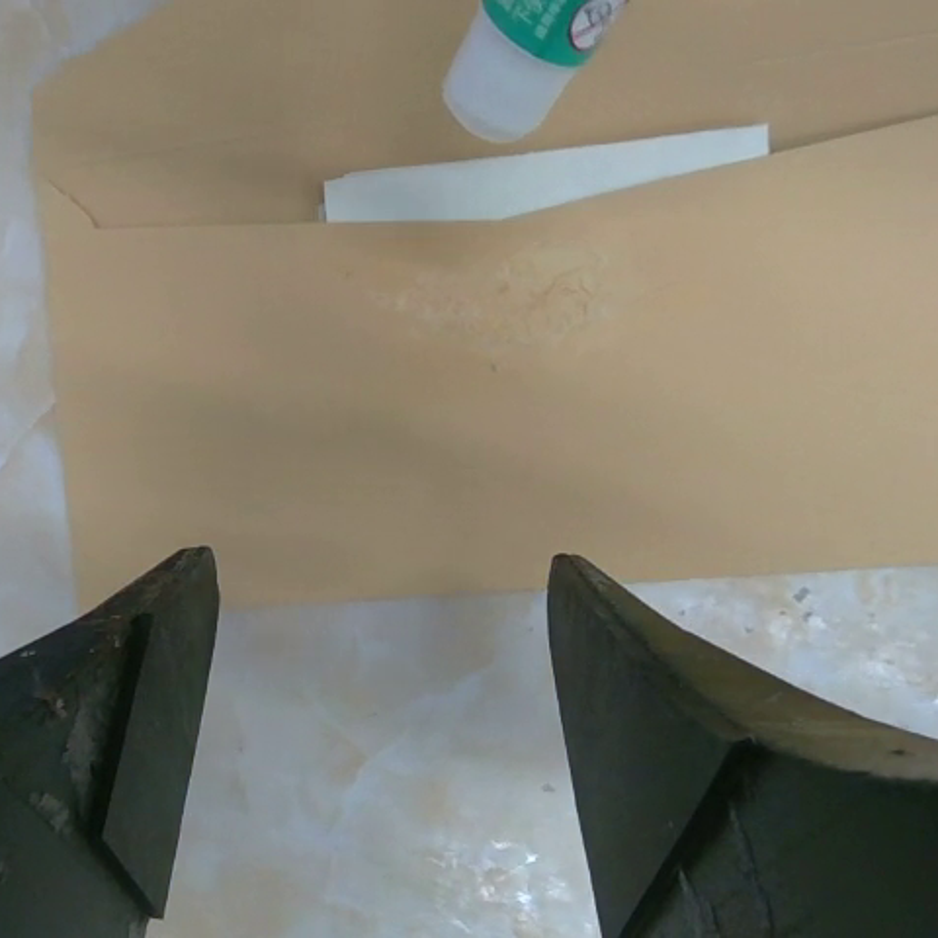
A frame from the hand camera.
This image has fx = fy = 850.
If the hand keeps moving straight where it points, how far until the fingertips are level with the glue stick? Roughly is fine.
Close to 5 cm.
How far past the fingertips, in the pointing direction, is the envelope @ (698, 376)? Roughly is fine.
About 5 cm along the axis.
hmm, the glue stick... left of my hand or right?
Should be right.
Relative to my gripper, is the envelope @ (698, 376) on the left or the right?
Right for the envelope @ (698, 376).
